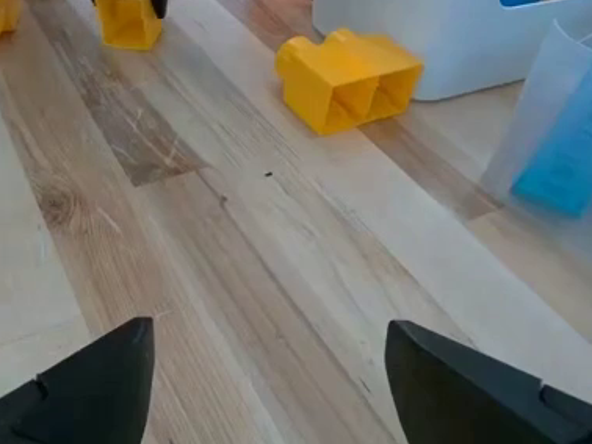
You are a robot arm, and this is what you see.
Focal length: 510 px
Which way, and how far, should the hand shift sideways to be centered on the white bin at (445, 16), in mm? 105 to the right
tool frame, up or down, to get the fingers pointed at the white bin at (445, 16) up
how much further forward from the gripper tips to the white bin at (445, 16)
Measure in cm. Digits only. 19.8
